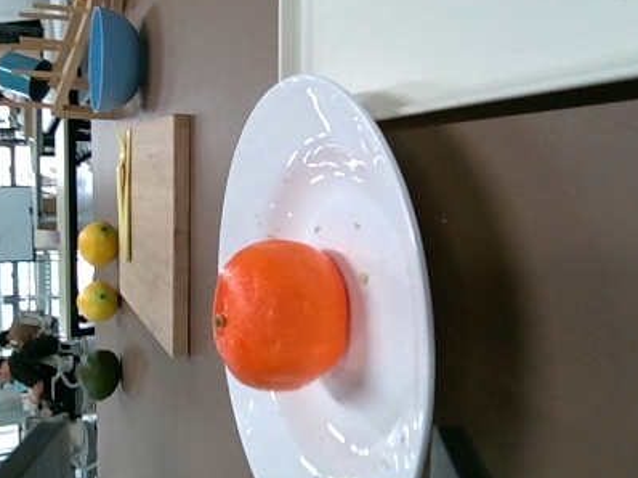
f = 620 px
left or right: which way must the white plate near (334, 448) be moved to line up with the gripper?
(A) left
(B) right
=> (A) left
With a forward move of 8.4 cm, do the fingertips end up beyond where they'd be level with the white plate near (334, 448)?
(A) No
(B) Yes
=> (A) No
Looking at this image, would you say the orange near (281, 291) sits within 20 cm of the gripper's fingertips in a direct line?
(A) Yes
(B) No
=> (A) Yes
In the camera image, is the orange near (281, 291) up or down from the white plate near (334, 448)?
(A) up
(B) down
=> (A) up
